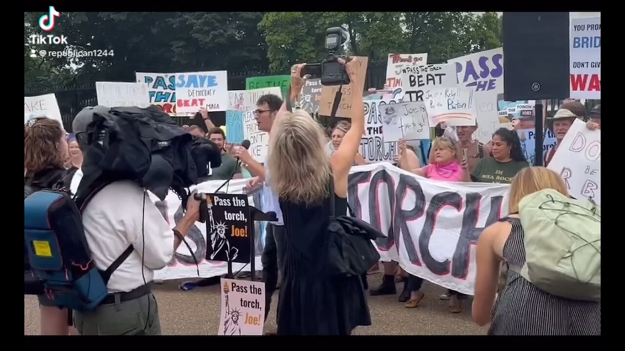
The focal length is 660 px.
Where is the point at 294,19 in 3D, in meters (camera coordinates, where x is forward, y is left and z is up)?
(19.20, 0.52, 4.54)

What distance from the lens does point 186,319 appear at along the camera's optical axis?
233 inches

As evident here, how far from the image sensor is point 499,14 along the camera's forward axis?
62.1ft

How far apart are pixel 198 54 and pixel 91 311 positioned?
60.1 feet

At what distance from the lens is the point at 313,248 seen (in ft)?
10.7

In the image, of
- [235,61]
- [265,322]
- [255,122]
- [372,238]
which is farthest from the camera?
[235,61]

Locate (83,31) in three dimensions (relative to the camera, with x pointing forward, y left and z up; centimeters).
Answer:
(1725, 599, 376)

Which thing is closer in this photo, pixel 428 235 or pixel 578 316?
pixel 578 316

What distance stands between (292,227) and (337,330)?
0.57 metres

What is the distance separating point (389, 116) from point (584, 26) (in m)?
2.01

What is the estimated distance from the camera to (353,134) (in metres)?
3.46

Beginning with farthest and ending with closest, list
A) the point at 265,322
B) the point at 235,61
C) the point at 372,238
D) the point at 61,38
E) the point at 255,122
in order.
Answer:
the point at 235,61
the point at 61,38
the point at 255,122
the point at 265,322
the point at 372,238

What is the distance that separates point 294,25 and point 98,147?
1663 cm

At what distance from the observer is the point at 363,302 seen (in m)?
3.36

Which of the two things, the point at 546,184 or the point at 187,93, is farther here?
the point at 187,93

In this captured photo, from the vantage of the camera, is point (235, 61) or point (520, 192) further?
point (235, 61)

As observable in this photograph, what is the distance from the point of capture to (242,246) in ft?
13.3

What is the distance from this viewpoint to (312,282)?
3307 mm

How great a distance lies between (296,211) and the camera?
128 inches

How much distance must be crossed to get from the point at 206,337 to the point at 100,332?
7.18 ft

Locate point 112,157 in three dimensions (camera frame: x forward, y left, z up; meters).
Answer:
(2.87, 0.87, 0.08)

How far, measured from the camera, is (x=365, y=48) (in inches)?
749

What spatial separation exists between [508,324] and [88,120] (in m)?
2.09
